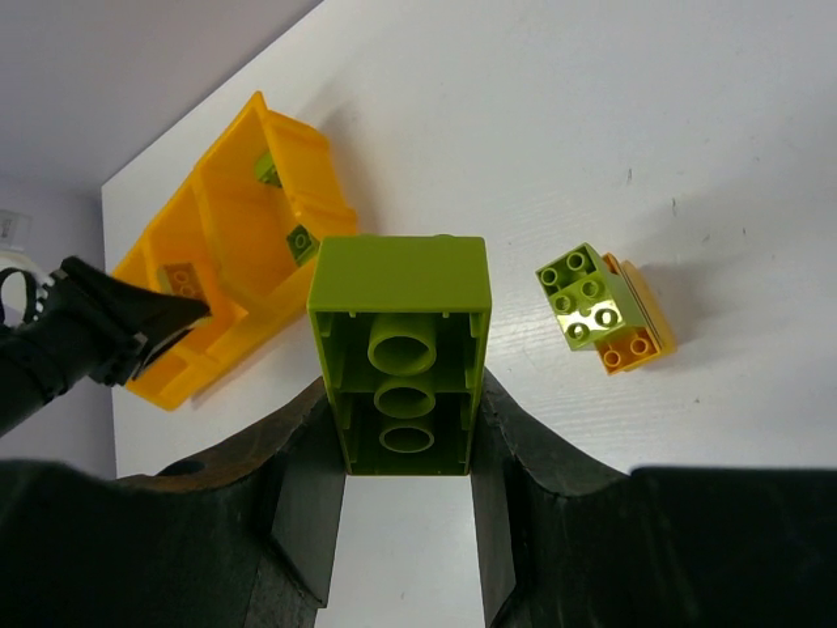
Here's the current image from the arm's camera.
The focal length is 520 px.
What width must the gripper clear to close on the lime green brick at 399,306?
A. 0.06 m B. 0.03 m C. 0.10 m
B
